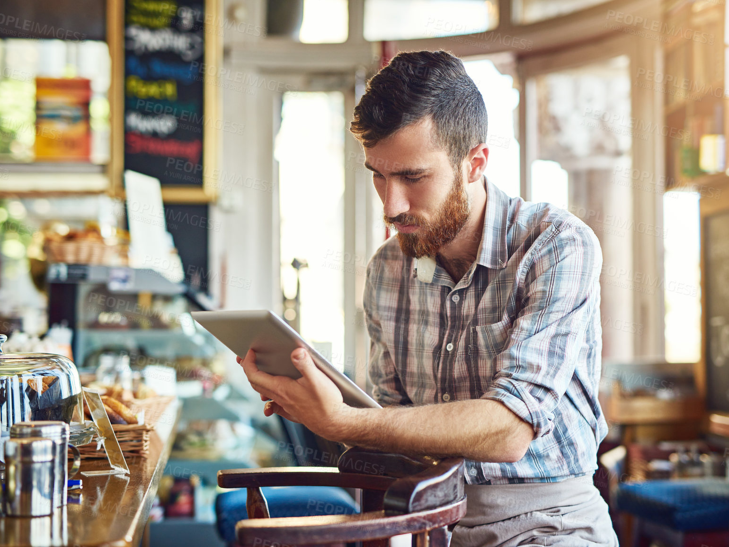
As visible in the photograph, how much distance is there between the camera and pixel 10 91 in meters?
4.01

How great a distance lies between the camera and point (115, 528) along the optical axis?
2.93 feet

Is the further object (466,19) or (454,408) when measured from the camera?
(466,19)

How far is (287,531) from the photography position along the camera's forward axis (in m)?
0.83

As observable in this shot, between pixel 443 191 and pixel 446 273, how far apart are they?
20cm

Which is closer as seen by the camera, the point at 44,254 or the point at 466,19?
the point at 44,254

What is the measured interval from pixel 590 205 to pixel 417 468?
3.31m

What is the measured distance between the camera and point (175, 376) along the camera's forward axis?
266cm

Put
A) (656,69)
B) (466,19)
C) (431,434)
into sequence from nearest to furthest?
(431,434)
(656,69)
(466,19)

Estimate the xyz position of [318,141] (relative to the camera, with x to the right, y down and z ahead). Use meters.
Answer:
(-0.31, -0.88, 4.77)

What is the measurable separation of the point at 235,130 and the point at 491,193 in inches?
133

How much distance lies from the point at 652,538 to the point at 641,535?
0.05 meters

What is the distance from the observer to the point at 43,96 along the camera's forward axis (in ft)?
12.7

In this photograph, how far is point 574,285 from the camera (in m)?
1.30

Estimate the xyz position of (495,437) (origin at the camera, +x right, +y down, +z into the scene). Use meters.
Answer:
(0.21, 0.26, 1.13)

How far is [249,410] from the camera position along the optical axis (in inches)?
130

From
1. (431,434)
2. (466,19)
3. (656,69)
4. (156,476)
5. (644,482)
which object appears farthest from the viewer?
(466,19)

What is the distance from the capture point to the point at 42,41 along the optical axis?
13.2ft

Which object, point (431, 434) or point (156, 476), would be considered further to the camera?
point (156, 476)

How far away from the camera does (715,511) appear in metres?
2.39

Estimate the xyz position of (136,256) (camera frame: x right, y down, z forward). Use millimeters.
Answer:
(-957, -70, 3006)

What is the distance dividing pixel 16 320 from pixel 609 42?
11.0 feet

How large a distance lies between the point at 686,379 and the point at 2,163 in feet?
12.3
